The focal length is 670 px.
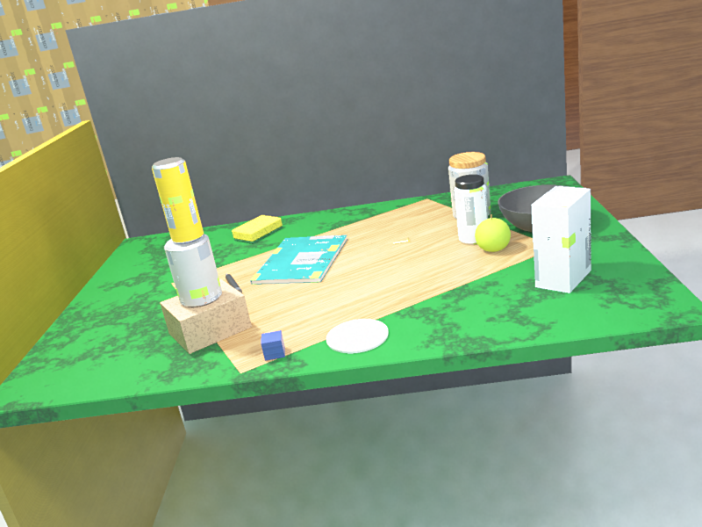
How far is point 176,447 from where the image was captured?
6.250 feet

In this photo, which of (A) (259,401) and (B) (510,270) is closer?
(B) (510,270)

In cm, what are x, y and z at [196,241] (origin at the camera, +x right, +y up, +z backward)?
(-25.5, 3.7, -111.3)

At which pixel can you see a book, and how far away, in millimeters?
(300, 260), 1399 millimeters

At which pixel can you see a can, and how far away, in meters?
(177,200), 1.075 meters

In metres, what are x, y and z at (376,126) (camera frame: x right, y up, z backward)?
(0.065, 0.342, -1.692)

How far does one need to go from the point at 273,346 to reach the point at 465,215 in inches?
19.61

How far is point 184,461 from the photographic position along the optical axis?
187.8 cm

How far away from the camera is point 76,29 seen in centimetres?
160.4

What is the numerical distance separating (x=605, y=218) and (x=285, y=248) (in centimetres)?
67.3

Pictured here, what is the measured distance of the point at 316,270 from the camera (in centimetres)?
134.1

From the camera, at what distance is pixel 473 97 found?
5.454 feet

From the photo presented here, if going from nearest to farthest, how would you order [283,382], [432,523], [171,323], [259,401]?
[283,382], [171,323], [432,523], [259,401]

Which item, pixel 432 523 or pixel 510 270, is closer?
pixel 510 270

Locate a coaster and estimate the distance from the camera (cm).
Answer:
[357, 335], 108.9 cm

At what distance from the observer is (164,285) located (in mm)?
1417

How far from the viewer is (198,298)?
1128 millimetres

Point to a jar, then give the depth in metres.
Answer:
[469,205], 1.323 metres

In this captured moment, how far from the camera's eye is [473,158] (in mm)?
1439

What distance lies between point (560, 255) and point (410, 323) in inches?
10.59

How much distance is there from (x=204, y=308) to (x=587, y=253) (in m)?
0.658
